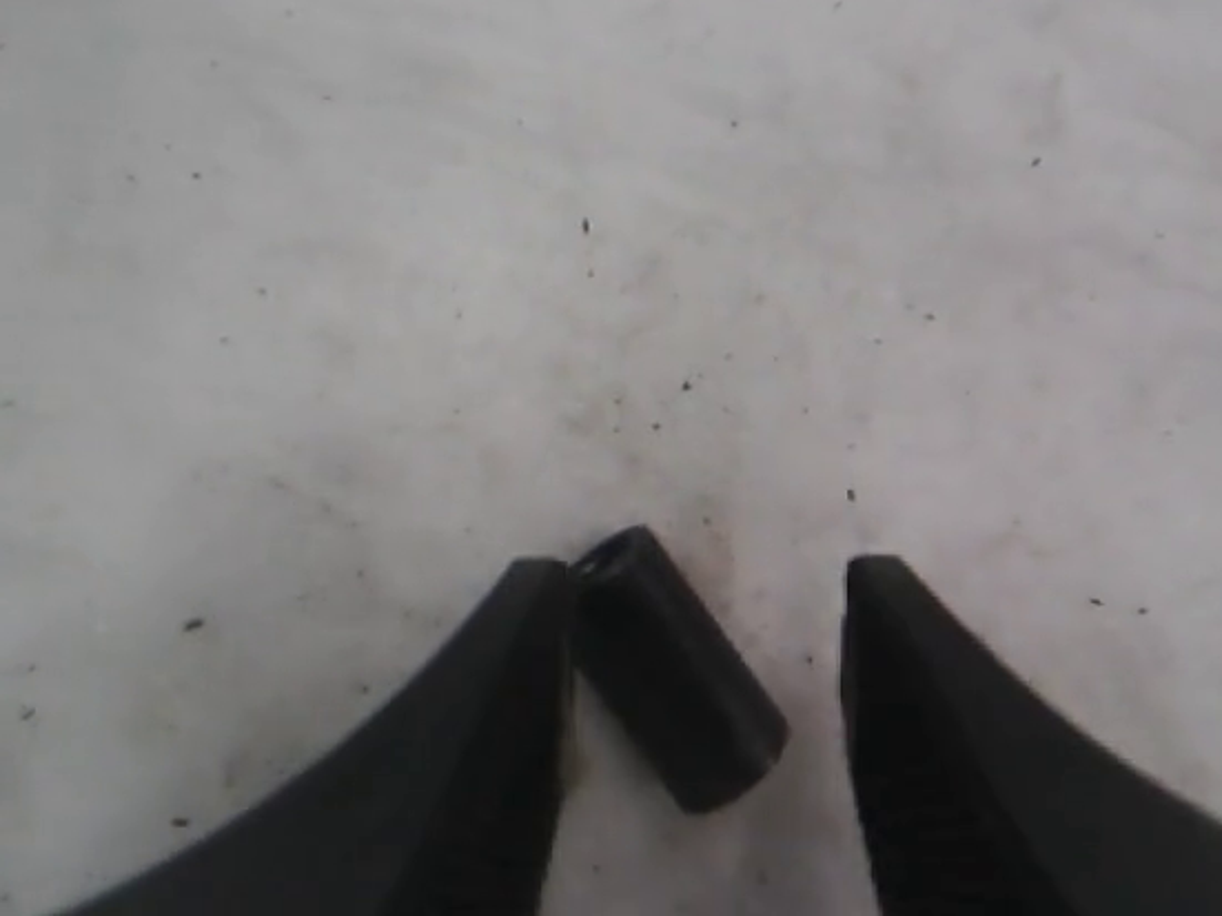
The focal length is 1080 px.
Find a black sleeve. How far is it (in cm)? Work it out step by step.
Location: (677, 670)
Edge pixels: (583, 557), (751, 789)
Span in the image = √((751 - 583)² + (789 - 557)²) = 286 px
Real span ≈ 3.6 cm
Distance = focal length × real span / span in the image = 1080 × 3.6 / 286 = 13.6 cm
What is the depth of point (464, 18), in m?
0.156
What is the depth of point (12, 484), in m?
0.137
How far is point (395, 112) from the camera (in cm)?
15.2
